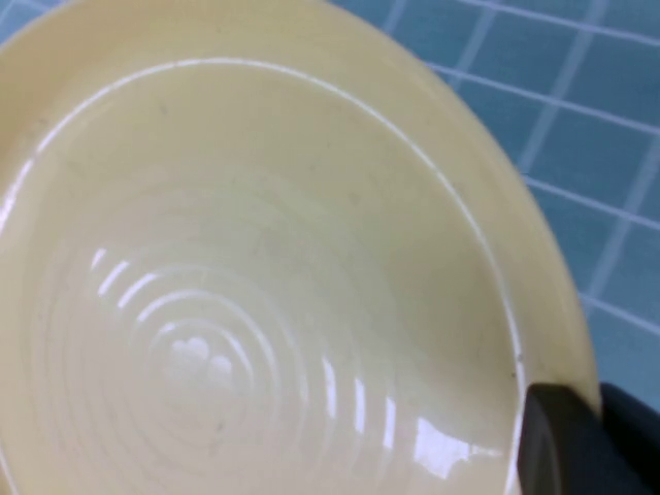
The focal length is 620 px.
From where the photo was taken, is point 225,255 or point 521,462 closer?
point 521,462

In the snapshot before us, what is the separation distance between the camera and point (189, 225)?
0.537ft

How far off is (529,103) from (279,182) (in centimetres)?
16.9

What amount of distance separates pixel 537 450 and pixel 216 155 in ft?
0.341

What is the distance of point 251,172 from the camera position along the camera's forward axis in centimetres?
16.0

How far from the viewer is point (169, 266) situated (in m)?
0.164

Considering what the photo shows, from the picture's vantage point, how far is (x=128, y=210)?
16.8cm

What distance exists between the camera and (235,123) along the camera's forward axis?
0.523 ft

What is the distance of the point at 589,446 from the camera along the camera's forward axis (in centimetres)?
8.8

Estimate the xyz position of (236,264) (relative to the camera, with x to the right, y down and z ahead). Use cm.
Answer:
(-2.2, 0.3, 16.0)

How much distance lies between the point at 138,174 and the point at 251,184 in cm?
3.2

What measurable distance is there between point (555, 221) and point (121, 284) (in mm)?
181

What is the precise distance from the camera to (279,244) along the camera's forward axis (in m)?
0.157

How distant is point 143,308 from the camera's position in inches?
6.50

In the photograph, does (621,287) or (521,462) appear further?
(621,287)

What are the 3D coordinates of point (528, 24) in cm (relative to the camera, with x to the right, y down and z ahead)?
(9.6, -10.7, 29.2)

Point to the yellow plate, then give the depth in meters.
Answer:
(249, 279), 0.158 meters

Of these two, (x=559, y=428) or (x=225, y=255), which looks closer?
(x=559, y=428)
